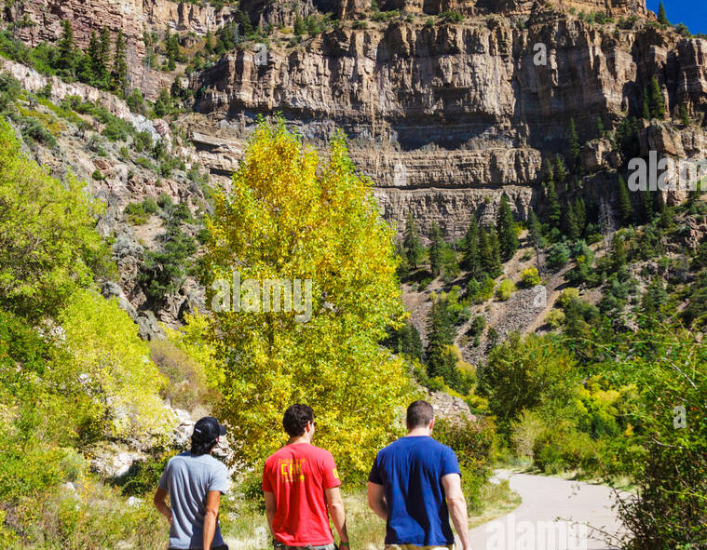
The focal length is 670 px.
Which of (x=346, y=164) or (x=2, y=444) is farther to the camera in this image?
(x=346, y=164)

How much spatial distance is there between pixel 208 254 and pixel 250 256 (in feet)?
3.87

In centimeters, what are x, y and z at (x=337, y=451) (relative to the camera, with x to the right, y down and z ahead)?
(-31, 329, 1233)

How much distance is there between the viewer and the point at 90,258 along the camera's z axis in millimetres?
31772

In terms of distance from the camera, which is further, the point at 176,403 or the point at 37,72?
the point at 37,72

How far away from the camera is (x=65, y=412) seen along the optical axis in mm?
19524

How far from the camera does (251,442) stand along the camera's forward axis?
1276cm

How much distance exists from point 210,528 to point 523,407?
47082mm

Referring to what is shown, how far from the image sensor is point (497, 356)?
54833mm

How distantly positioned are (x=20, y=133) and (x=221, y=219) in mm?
44259

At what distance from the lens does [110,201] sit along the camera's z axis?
191 feet

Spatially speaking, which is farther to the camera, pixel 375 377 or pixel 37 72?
pixel 37 72

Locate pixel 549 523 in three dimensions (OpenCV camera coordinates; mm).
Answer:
(4353, 5617, 15411)

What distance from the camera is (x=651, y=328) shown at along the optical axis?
228 inches

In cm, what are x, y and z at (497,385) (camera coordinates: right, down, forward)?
(1075, 850, 5240)

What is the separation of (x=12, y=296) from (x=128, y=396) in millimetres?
6709

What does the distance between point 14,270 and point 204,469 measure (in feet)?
79.3

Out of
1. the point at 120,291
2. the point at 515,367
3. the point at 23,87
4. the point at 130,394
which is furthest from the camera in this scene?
the point at 23,87

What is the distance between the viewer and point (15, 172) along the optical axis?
26.8 meters

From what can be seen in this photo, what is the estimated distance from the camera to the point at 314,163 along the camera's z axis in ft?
48.9

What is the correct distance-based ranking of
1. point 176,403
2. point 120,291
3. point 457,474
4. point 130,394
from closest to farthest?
1. point 457,474
2. point 130,394
3. point 176,403
4. point 120,291

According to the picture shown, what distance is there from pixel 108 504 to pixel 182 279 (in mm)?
39444

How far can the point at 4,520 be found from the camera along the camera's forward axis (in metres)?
9.41
